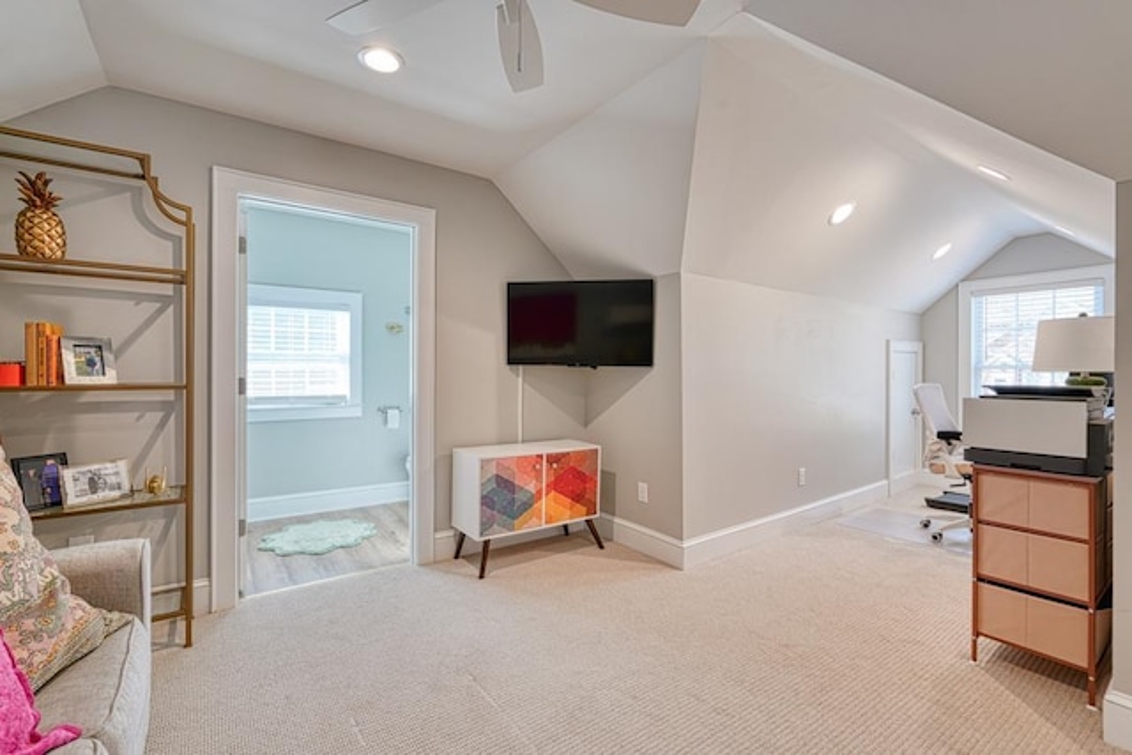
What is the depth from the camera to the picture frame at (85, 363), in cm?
223.0
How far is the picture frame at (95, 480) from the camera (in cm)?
226.3
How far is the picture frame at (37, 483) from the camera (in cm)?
214.6
